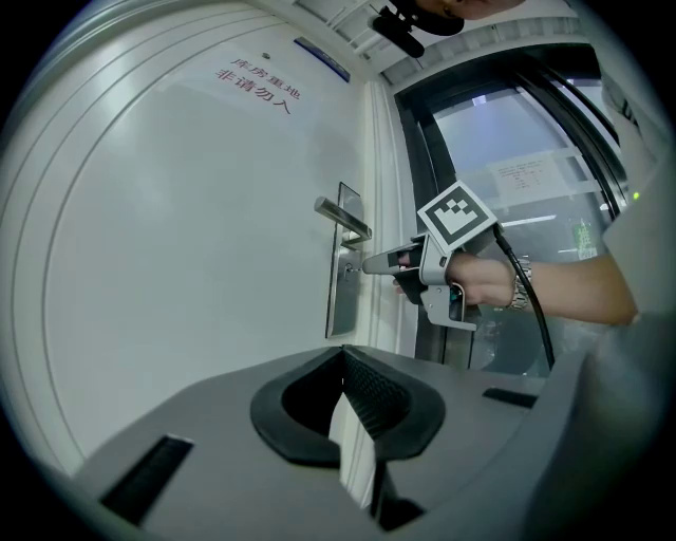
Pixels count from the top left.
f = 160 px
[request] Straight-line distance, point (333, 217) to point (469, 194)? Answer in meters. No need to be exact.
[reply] 0.18
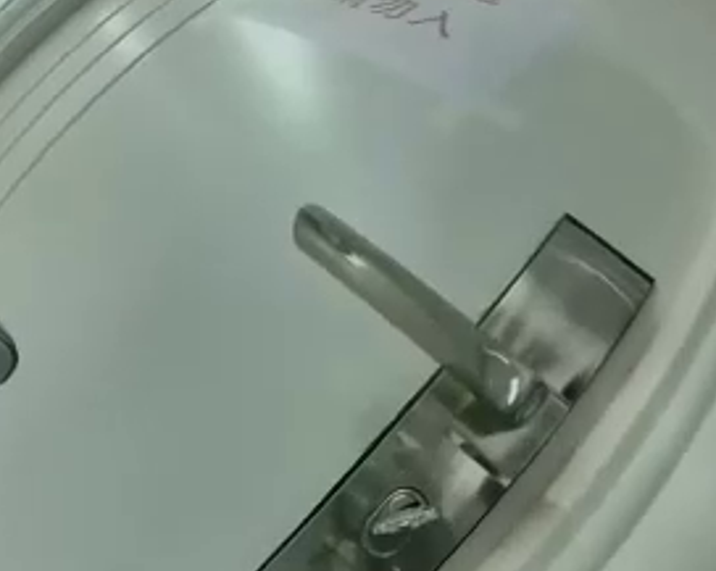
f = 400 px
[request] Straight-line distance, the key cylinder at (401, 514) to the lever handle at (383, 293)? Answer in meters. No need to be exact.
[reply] 0.11
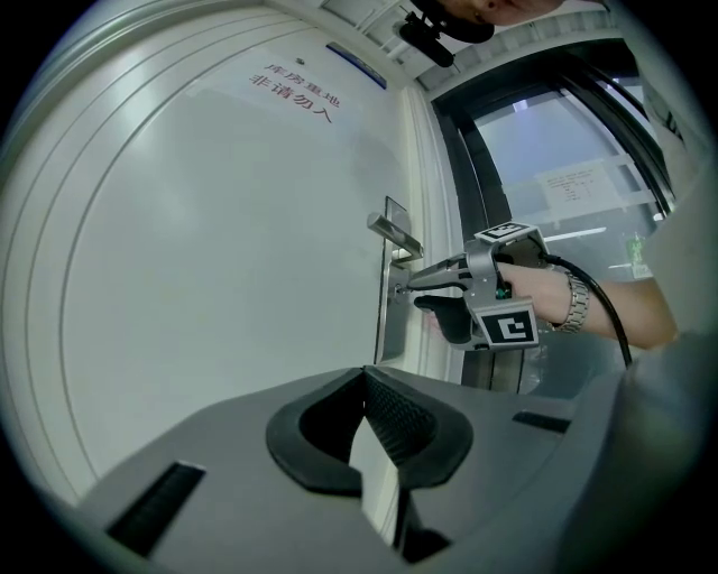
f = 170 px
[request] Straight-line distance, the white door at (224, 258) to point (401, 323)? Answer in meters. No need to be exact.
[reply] 0.29
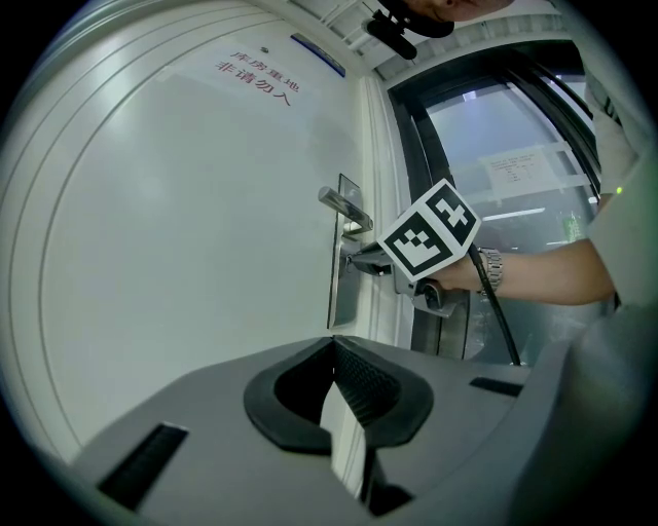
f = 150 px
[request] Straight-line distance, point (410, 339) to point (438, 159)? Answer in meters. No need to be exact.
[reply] 0.85
